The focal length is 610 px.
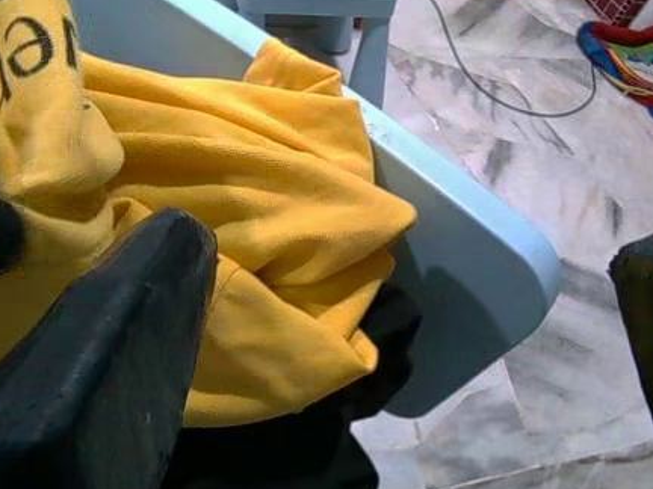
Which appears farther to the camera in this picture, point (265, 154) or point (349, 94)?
point (349, 94)

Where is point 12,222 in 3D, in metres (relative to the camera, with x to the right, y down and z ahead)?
(-0.066, -0.005, 0.132)

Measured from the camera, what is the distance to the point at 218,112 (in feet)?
0.905

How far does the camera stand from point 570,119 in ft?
4.679

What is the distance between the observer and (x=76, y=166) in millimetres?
157

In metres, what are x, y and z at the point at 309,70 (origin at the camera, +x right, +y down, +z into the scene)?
(-0.009, -0.093, 0.327)

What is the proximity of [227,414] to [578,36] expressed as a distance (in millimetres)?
1705

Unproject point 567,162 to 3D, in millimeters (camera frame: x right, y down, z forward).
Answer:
(533, -182, 1330)

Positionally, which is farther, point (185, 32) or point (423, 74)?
point (423, 74)

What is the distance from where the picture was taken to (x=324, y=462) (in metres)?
0.258

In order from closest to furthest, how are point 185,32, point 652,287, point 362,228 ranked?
point 652,287 → point 362,228 → point 185,32

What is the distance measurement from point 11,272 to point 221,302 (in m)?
0.086

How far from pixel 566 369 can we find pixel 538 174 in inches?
17.75

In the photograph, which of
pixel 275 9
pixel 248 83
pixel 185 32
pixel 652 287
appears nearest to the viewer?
pixel 652 287

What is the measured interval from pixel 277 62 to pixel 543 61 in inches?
55.13

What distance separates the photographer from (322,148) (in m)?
0.305

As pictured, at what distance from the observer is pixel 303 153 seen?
0.873ft

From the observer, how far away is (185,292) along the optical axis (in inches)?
3.39

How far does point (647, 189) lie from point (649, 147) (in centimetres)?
15.5

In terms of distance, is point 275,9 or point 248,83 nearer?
point 248,83

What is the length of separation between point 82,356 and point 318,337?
0.173 metres

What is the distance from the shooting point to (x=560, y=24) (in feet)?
5.485

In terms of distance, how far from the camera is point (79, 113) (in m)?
0.162
